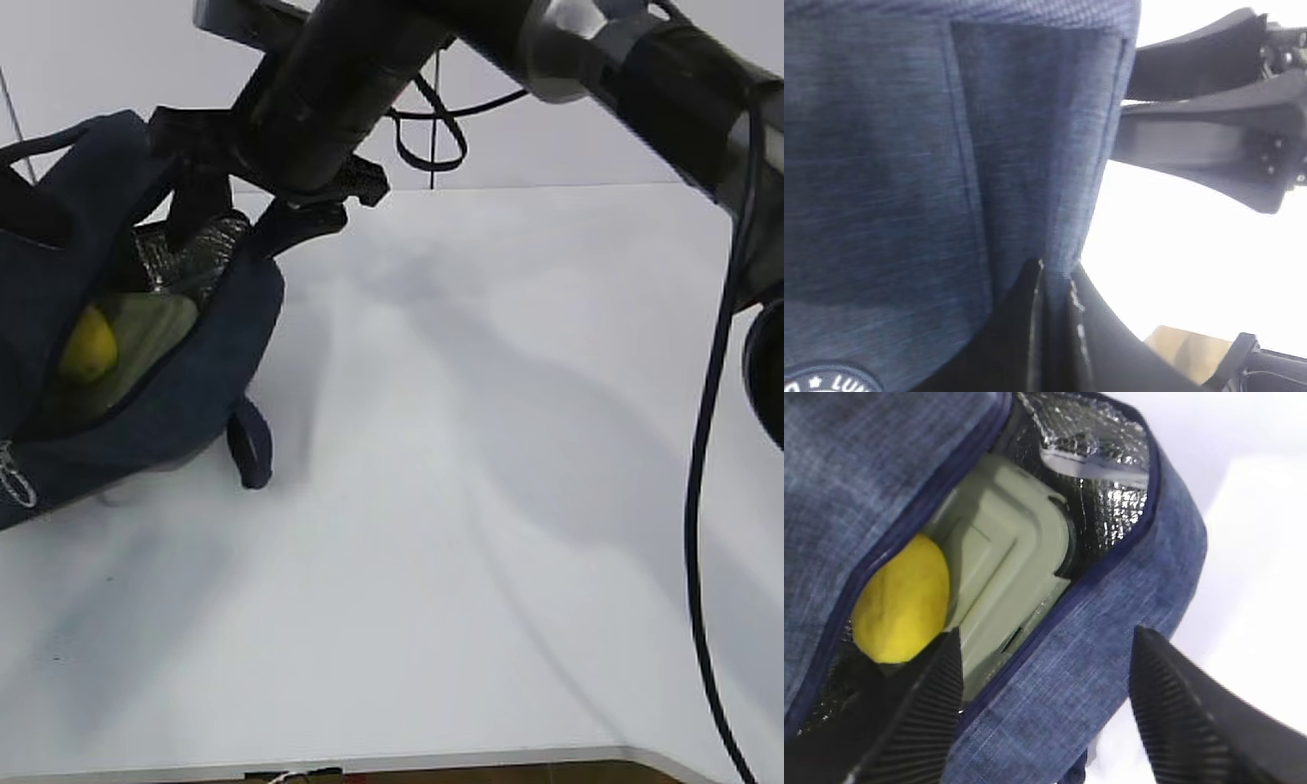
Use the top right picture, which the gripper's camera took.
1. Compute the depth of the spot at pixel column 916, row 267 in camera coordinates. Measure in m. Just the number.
0.123
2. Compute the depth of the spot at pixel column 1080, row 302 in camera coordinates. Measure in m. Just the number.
0.090
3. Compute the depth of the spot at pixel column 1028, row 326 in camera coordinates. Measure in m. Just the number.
0.081
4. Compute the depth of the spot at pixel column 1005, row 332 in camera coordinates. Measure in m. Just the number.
0.079
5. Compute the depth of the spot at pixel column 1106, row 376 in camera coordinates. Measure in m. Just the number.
0.064
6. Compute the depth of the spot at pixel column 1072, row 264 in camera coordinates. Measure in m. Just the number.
0.108
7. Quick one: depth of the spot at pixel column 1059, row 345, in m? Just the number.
0.100
